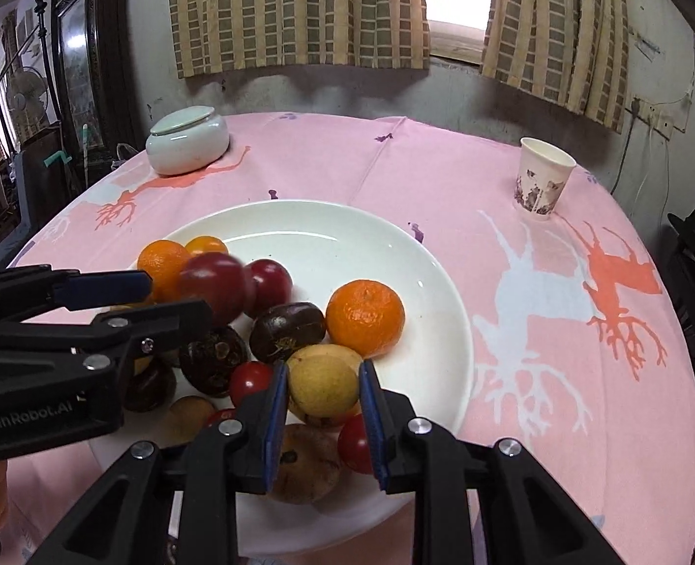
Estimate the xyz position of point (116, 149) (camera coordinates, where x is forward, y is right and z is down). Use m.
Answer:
(0.992, -1.046, -0.634)

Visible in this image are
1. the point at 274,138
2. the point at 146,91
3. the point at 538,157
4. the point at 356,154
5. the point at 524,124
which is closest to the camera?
the point at 538,157

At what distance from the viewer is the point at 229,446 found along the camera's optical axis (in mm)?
67

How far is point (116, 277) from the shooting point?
0.411 feet

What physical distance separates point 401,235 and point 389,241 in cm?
1.0

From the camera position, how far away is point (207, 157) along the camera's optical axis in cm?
39.1

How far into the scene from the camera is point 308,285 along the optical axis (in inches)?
8.83

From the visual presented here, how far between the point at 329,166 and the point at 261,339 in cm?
28.4

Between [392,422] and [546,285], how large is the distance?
0.227 meters

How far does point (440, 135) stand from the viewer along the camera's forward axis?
45.7 cm

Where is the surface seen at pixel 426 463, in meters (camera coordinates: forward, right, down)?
(0.063, 0.020, 0.044)

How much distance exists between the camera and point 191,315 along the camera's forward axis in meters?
0.111

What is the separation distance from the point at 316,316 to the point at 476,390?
0.371ft

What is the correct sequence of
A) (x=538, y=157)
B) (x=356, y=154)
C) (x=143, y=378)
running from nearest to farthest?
(x=143, y=378)
(x=538, y=157)
(x=356, y=154)

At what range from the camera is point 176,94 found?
0.985 meters

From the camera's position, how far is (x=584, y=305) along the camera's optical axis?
8.24 inches

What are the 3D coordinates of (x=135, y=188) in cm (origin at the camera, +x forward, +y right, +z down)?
(36.9, -32.5, -15.0)

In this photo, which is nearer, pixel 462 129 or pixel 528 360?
pixel 528 360

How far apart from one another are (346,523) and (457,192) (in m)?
0.338

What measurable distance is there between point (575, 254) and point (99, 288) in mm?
398

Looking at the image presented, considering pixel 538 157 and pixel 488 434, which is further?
pixel 538 157

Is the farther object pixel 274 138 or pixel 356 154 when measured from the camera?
pixel 274 138

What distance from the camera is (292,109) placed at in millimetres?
954
